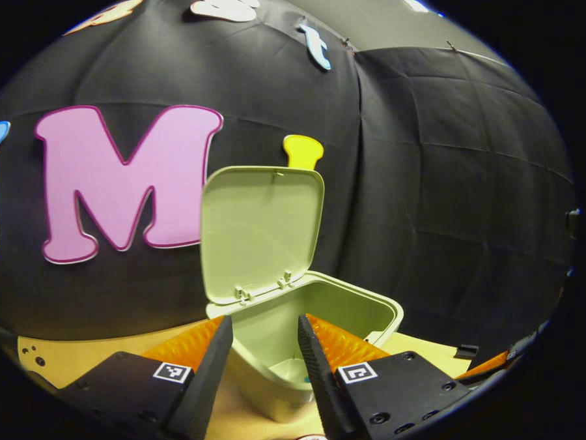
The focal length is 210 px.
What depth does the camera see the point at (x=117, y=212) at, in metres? 0.25 metres
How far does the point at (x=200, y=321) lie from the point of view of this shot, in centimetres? 46 centimetres
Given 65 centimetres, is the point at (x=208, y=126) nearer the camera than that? yes
